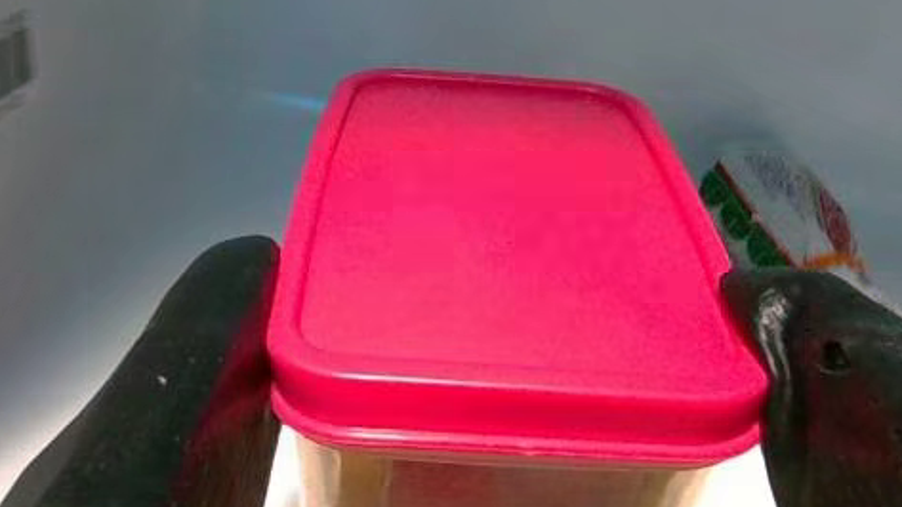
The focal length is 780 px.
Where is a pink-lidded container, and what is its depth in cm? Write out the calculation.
Position in the image: (515, 370)
Endpoints: (274, 366), (766, 382)
Apparent size = sqrt((766 - 274)**2 + (382 - 366)**2) = 492 px
Actual size ~ 5.0 cm
Depth = focal length * actual size / apparent size = 780 * 5.0 / 492 = 7.9 cm
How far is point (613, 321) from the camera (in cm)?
8.5
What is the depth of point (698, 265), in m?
0.097
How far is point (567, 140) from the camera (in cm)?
12.3
